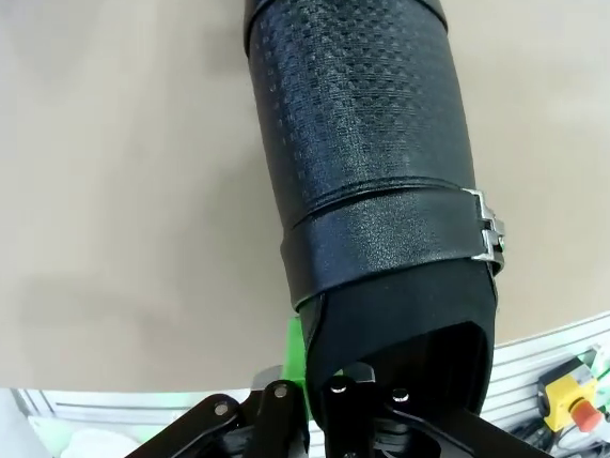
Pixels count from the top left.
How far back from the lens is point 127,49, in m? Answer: Its depth is about 0.15 metres.
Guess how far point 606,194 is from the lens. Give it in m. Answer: About 0.20 metres from the camera.
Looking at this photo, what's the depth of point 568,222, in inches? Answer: The camera is 8 inches from point 568,222.
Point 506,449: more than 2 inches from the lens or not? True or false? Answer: true
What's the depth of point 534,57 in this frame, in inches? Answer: Roughly 7 inches.
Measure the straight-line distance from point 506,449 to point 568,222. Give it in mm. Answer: Around 188 millimetres, point to point.
